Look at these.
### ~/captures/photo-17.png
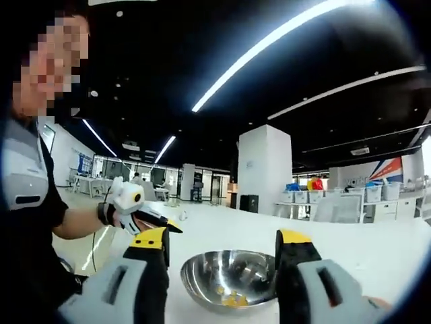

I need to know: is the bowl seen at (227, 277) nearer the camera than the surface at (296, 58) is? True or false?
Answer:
true
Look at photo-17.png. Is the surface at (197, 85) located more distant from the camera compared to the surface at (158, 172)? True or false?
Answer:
false
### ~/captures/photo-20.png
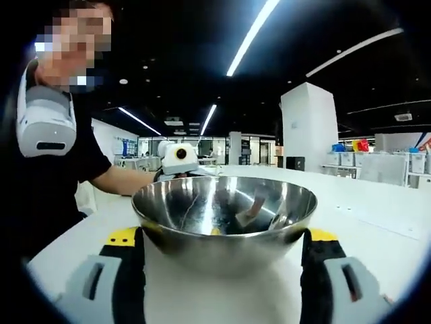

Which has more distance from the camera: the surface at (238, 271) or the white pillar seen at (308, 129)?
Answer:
the white pillar seen at (308, 129)
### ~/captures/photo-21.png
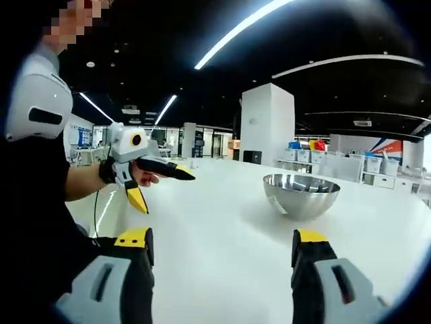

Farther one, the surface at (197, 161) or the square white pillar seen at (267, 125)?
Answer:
the square white pillar seen at (267, 125)
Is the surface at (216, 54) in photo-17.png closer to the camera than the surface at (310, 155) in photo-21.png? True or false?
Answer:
true
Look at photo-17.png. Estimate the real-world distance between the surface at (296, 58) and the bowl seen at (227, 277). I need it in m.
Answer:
around 2.48 m
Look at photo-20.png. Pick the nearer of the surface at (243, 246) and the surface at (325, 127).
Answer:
the surface at (243, 246)
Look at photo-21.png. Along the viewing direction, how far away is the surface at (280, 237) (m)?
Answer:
around 0.23 m
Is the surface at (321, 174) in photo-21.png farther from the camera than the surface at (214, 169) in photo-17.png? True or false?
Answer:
false
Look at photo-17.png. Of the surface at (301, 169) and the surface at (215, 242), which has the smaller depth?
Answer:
the surface at (215, 242)
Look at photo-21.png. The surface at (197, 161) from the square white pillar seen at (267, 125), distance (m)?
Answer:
around 2.13 m
